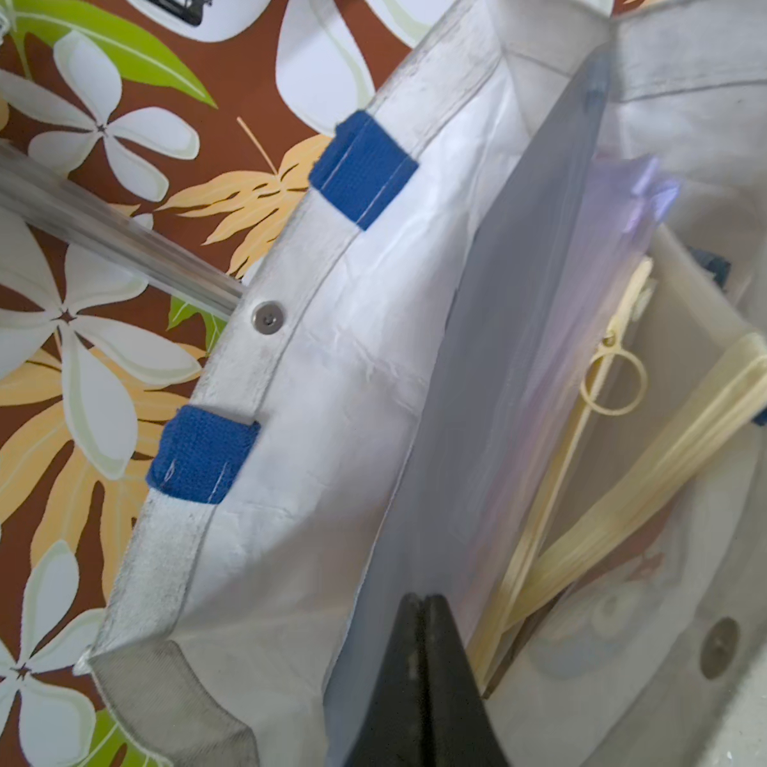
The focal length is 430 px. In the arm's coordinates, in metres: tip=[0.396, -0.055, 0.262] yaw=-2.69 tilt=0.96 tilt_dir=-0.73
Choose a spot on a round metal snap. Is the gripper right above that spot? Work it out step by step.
Round metal snap: pixel (721, 640)
Where the gripper would land: (535, 598)
Error right in the image ≈ 0.058 m
Error up in the image ≈ -0.005 m
Image right, in the arm's axes = (cos(yaw), sin(yaw)) = (cos(-2.69), sin(-2.69)) = (-0.900, -0.436)
Image up, in the arm's axes = (-sin(yaw), cos(yaw)) = (0.436, -0.900)
Move = error right × image right + error up × image up = 0.058 × (-0.900, -0.436) + (-0.005) × (0.436, -0.900) = (-0.054, -0.021) m
New position = tip + move = (0.396, -0.055) + (-0.054, -0.021) = (0.342, -0.076) m
Distance to move = √((-0.054)² + (-0.021)²) = 0.058 m
Lined up (within 0.02 m)? 0.058 ≥ 0.02, so no
